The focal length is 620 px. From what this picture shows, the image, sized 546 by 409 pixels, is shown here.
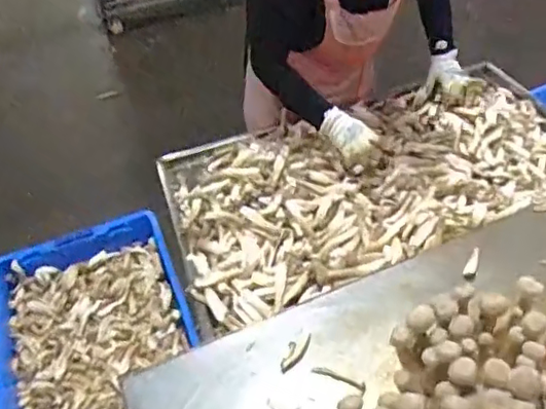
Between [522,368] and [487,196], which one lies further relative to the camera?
[487,196]

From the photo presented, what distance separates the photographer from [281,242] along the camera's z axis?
4.393 feet

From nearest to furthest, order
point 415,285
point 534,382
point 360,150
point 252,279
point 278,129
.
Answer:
point 534,382 → point 415,285 → point 252,279 → point 360,150 → point 278,129

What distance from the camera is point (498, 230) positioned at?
44.94 inches

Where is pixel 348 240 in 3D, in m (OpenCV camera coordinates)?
(0.149, 0.072, 1.231)

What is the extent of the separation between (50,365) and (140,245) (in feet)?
1.211

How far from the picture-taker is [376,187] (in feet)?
4.574

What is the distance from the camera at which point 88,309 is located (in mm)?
1457

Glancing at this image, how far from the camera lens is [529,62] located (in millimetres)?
2484

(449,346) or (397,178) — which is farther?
(397,178)

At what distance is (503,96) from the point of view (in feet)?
5.378

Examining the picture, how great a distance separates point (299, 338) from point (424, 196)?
1.601 feet

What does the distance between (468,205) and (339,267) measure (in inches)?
12.89

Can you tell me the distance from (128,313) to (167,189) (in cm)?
34.9

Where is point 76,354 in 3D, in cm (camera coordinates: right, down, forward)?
(-42.7, 32.6, 137.5)

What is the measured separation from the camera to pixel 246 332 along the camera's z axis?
1.032 meters

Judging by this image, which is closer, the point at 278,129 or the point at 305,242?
the point at 305,242

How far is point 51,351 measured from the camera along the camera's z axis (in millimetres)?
1382

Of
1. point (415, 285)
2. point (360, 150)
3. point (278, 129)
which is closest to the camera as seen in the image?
point (415, 285)

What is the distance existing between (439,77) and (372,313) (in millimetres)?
902

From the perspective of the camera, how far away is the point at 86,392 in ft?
4.250

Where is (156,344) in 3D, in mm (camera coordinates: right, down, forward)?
(-256, 310, 1389)

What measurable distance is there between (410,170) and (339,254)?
0.352 m
